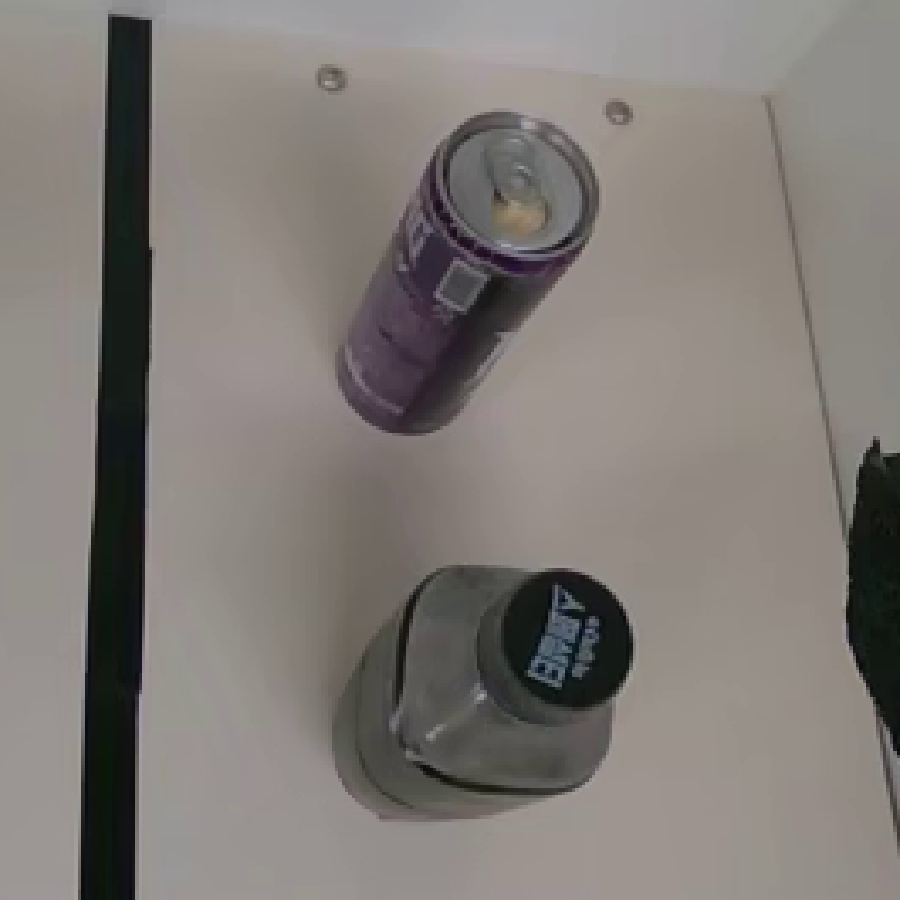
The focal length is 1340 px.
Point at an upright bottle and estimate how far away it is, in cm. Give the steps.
Location: (482, 698)
Opposite edges: (483, 566), (483, 813)
Size in the image = 813 - 566 = 247 px
True size: about 7.4 cm
Depth = focal length * true size / size in the image = 1340 * 7.4 / 247 = 40.1 cm
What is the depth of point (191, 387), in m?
0.525
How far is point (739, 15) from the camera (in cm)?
61.9
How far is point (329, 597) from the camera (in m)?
0.510
